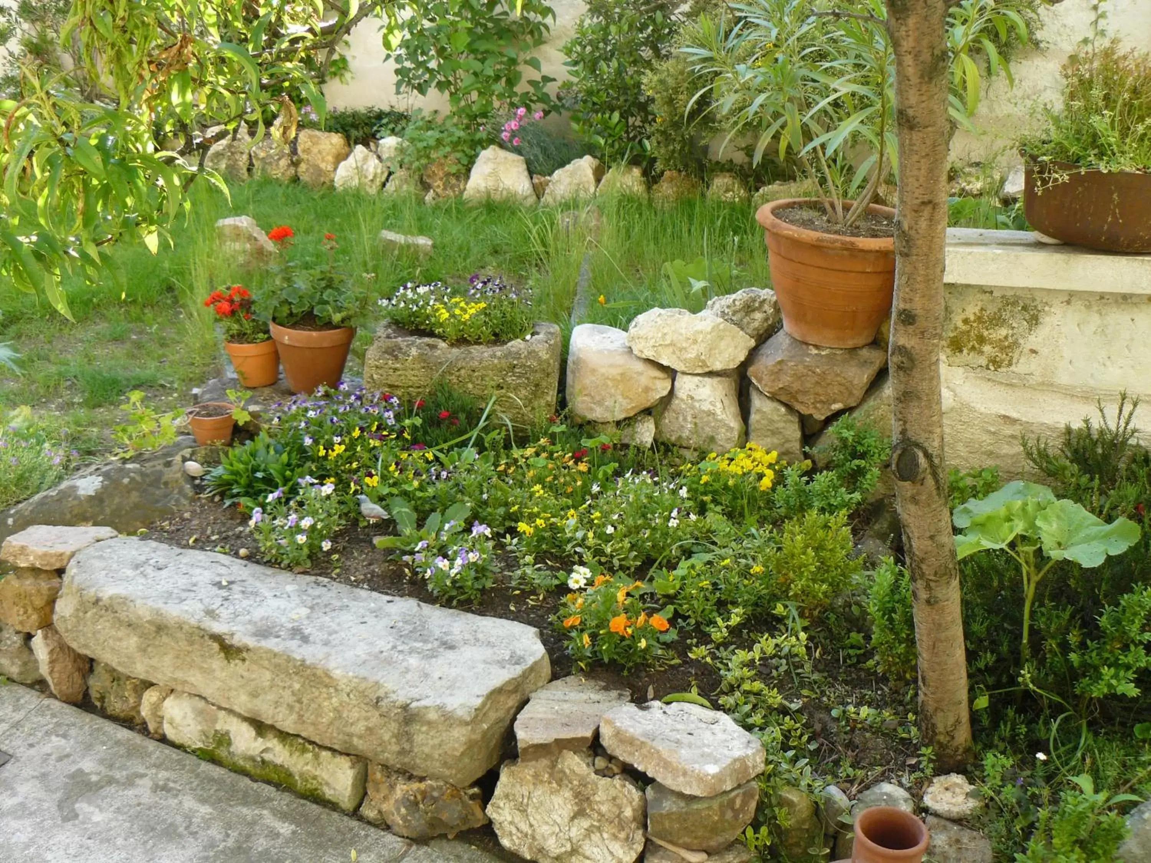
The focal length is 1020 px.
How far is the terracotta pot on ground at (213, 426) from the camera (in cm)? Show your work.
Endpoints: (188, 422), (235, 422)
Actual size ≈ 19.1 cm
Size in the image = 235 - 188 = 47 px
Distance from the camera = focal length · actual size / size in the image = 1020 · 19.1 / 47 = 414.5 cm
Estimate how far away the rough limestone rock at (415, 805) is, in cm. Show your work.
Endpoints: (366, 792), (488, 821)
Actual size ≈ 35.0 cm
Size in the image = √((488 - 366)² + (821 - 792)²) = 125 px
Distance from the camera = focal length · actual size / size in the image = 1020 · 35.0 / 125 = 285.6 cm
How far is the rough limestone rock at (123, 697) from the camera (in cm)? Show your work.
Endpoints: (94, 661), (142, 723)
Actual size ≈ 26.1 cm
Size in the image = √((142 - 94)² + (723 - 661)²) = 78 px
Distance from the camera = focal length · actual size / size in the image = 1020 · 26.1 / 78 = 341.3 cm
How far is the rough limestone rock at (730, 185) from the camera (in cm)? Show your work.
Endpoints: (706, 194), (748, 194)
Actual size ≈ 26.4 cm
Size in the image = 748 - 706 = 42 px
Distance from the camera = focal length · actual size / size in the image = 1020 · 26.4 / 42 = 641.1 cm
